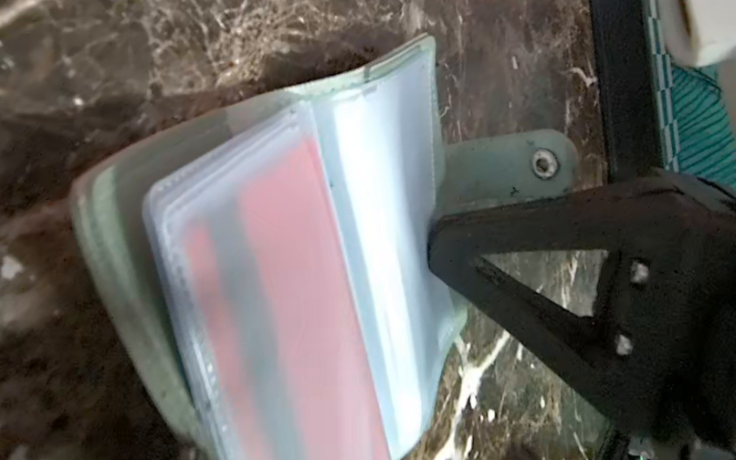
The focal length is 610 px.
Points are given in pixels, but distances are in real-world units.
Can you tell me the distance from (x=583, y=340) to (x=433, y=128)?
0.080m

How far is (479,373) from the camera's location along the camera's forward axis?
0.858 feet

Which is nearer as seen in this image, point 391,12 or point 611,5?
point 391,12

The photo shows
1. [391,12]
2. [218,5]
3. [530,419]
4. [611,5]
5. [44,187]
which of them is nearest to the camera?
[44,187]

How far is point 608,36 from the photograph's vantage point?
458mm

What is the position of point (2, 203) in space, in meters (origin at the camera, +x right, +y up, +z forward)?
(-0.060, 0.004, 0.099)

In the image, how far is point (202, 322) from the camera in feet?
0.354

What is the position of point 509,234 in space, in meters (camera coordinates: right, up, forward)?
(0.044, 0.000, 0.199)

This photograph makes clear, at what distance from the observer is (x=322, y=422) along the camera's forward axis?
0.147m

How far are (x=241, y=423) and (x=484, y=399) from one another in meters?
0.167

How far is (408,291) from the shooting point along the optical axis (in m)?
0.192

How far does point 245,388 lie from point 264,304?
16 millimetres

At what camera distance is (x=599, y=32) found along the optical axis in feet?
1.510

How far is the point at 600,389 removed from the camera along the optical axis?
0.196 m

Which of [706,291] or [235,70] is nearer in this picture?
[235,70]

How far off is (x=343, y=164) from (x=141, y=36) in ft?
0.198

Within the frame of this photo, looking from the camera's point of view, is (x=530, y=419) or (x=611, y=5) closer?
(x=530, y=419)

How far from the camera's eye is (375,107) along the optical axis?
17.4 cm

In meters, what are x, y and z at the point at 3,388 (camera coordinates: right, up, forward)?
(-0.058, -0.023, 0.100)

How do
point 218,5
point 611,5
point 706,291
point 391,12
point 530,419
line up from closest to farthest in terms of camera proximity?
1. point 218,5
2. point 706,291
3. point 391,12
4. point 530,419
5. point 611,5

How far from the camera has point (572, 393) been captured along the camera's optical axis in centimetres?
36.8

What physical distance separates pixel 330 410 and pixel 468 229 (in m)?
0.078

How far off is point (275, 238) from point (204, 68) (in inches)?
1.56
